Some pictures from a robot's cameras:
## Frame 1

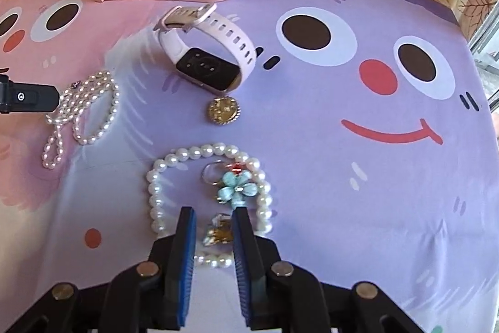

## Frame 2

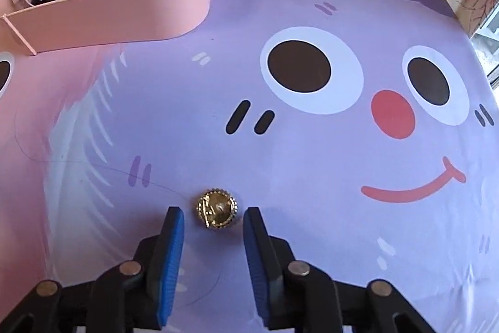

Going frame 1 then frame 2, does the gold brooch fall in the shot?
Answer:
yes
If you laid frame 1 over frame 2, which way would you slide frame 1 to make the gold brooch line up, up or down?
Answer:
down
